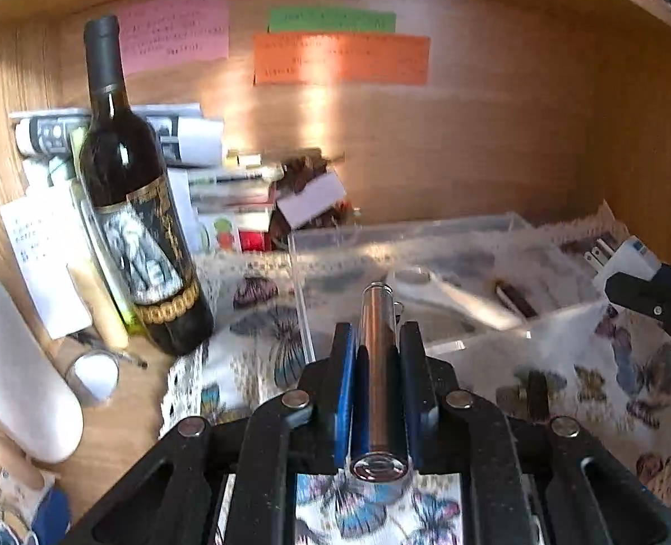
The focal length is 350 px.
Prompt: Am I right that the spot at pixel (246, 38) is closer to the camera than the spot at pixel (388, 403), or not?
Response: No

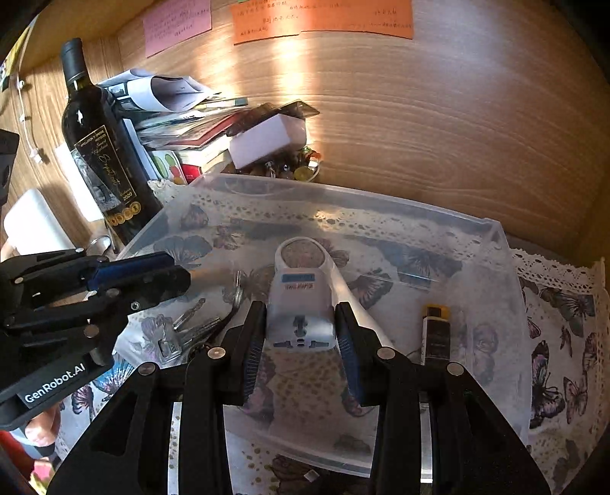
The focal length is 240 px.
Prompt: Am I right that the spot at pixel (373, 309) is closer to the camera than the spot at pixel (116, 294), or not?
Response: No

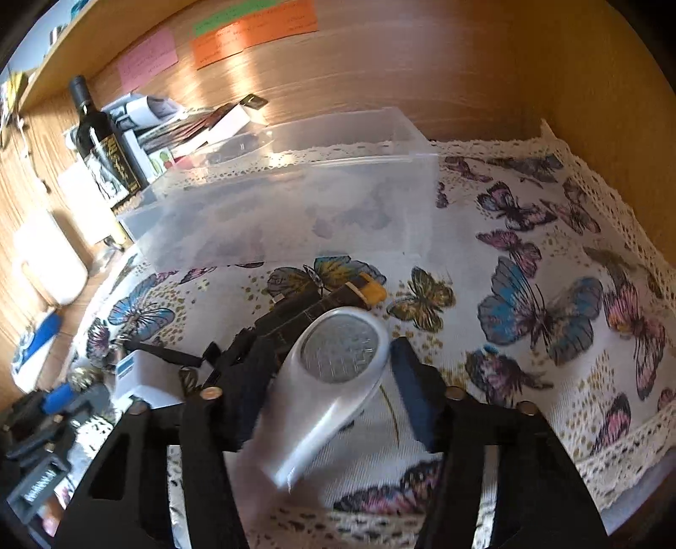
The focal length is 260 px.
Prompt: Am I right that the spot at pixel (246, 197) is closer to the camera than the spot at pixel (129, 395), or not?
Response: No

